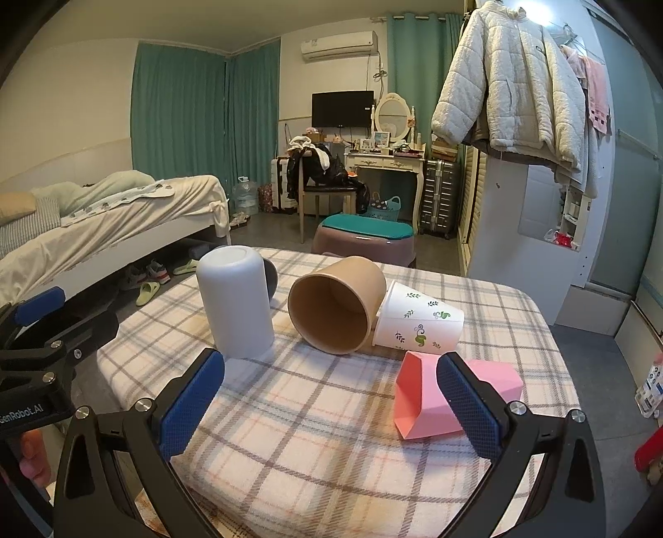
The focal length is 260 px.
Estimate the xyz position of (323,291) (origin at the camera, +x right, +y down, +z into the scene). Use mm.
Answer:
(-10, 16, 301)

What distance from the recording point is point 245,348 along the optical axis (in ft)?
0.80

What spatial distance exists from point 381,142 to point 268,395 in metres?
2.66

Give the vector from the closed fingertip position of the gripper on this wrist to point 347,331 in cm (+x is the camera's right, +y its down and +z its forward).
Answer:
(1.6, 2.3, 14.9)

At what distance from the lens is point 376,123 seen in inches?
90.62

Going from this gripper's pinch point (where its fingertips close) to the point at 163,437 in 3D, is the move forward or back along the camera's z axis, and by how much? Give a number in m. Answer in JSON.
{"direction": "back", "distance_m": 0.076}

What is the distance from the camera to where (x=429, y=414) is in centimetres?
13.7

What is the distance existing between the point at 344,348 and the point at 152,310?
28.8 cm

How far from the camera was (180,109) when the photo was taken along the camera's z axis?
2329 mm

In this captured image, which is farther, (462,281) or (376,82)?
(376,82)

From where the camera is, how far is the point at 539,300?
39.63 inches

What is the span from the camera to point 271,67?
2.53 m

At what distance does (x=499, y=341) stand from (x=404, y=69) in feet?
9.45

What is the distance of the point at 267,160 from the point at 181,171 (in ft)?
3.91

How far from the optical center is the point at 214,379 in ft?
0.31

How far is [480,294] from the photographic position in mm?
358

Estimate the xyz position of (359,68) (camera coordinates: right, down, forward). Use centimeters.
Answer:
(30.5, -233.0, 213.3)

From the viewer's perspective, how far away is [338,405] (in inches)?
7.85

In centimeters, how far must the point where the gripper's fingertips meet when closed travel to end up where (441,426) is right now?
10.0

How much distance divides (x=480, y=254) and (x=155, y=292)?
1.81m

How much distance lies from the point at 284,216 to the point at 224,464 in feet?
9.18

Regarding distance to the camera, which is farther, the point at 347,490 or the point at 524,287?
the point at 524,287

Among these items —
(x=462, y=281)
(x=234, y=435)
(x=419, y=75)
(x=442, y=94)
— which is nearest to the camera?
(x=234, y=435)

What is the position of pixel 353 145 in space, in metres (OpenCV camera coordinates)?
(0.238, -1.460, 2.549)

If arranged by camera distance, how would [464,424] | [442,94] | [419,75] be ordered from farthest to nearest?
[419,75], [442,94], [464,424]

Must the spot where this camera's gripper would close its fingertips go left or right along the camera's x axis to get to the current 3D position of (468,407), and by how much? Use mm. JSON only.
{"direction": "right", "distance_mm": 48}

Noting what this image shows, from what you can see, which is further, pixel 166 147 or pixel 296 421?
pixel 166 147
